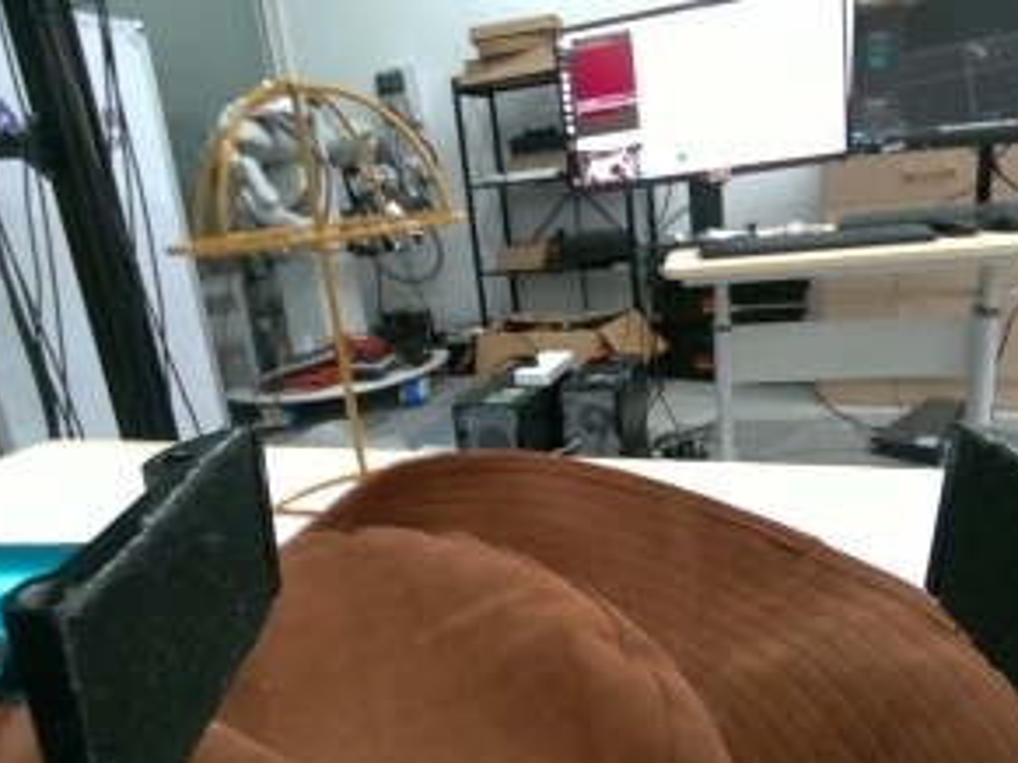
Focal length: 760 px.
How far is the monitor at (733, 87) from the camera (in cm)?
162.5
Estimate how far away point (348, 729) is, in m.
0.188
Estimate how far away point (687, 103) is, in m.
1.668
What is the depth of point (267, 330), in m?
3.253
